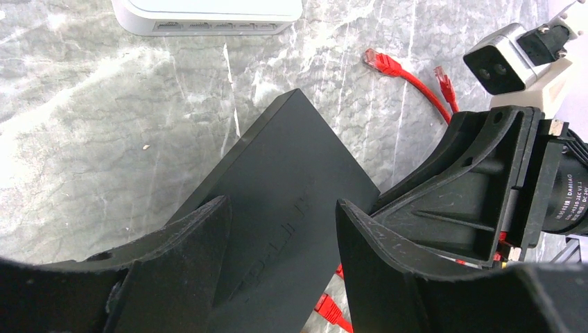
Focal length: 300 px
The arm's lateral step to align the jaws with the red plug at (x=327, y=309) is 0.03 m to the right.
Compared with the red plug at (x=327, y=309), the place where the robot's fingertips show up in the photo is higher.
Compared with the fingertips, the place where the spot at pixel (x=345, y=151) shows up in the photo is higher.
